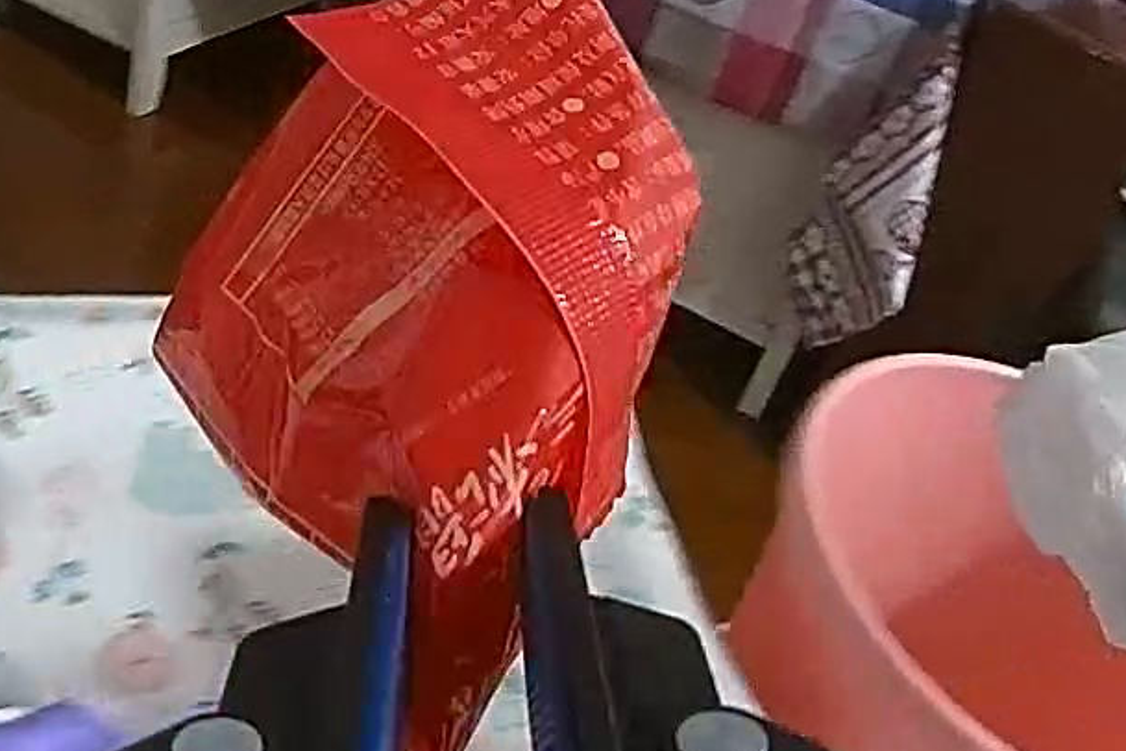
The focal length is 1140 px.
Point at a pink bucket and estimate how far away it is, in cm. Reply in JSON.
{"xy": [832, 627], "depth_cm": 30.4}
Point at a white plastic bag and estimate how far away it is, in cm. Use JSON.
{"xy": [1110, 428], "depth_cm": 15.8}
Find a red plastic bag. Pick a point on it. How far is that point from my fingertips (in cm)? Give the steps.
Where the fingertips would meet: pixel (470, 542), depth ≈ 13.1 cm
Red plastic bag: pixel (422, 302), depth ≈ 13.0 cm
Ahead = object depth - fingertip depth = 13.0 - 13.1 = -0.1 cm
Right of the fingertips ≈ -0.5 cm
Down from the fingertips ≈ -2.8 cm
Distance = sqrt(ahead^2 + right^2 + down^2) = sqrt((-0.1)^2 + (-0.5)^2 + (-2.8)^2) = 2.8 cm
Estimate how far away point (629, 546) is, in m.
0.353
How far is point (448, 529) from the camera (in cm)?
11.9
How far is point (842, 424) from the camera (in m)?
0.396
